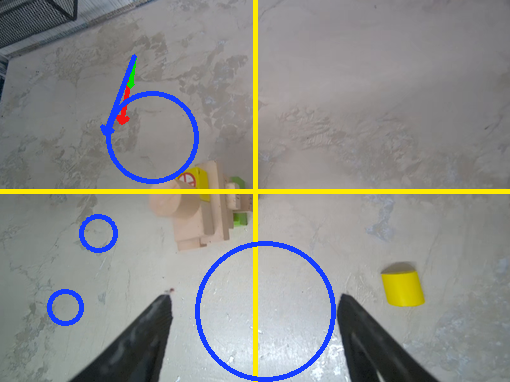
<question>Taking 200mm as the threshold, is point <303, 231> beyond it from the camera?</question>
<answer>yes</answer>
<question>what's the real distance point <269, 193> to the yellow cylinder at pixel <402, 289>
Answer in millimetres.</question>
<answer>179</answer>
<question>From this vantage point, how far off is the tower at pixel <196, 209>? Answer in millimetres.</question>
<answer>187</answer>
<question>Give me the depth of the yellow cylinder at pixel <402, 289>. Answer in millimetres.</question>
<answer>226</answer>
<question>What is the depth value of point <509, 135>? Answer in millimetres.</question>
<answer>237</answer>
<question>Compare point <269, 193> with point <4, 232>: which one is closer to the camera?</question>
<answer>point <269, 193></answer>
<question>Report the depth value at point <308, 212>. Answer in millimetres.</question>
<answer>281</answer>
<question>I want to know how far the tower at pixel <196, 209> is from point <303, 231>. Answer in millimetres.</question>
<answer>149</answer>
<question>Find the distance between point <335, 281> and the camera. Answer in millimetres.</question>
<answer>259</answer>
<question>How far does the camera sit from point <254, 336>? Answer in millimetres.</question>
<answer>273</answer>
